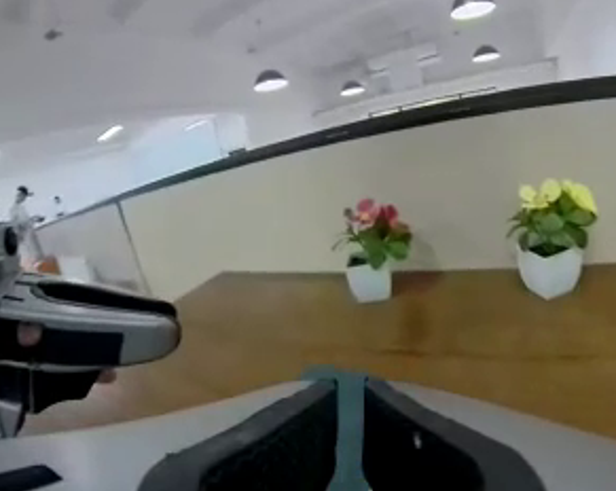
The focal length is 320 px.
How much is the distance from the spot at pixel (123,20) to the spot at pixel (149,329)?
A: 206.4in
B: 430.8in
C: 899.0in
A: 206.4in
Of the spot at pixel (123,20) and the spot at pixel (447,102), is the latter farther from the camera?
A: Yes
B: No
B: No
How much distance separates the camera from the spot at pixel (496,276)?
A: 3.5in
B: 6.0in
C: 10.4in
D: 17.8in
D: 17.8in
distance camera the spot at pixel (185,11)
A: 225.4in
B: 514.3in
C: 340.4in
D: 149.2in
D: 149.2in
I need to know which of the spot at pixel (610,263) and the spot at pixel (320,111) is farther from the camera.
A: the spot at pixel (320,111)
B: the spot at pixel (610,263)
A: the spot at pixel (320,111)
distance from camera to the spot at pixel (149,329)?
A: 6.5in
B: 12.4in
A: 6.5in
